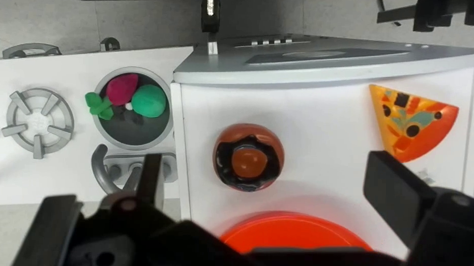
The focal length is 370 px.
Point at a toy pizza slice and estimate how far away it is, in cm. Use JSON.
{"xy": [414, 121], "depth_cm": 29.9}
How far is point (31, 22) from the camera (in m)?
1.140
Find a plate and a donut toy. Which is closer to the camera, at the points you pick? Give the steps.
Plate: at (295, 236), depth ≈ 34.0 cm
Donut toy: at (248, 157), depth ≈ 30.8 cm
Depths: 30.8 < 34.0
Closer to the camera: donut toy
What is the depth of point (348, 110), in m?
0.315
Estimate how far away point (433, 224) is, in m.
0.096
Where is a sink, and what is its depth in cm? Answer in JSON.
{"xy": [136, 134], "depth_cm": 75.8}
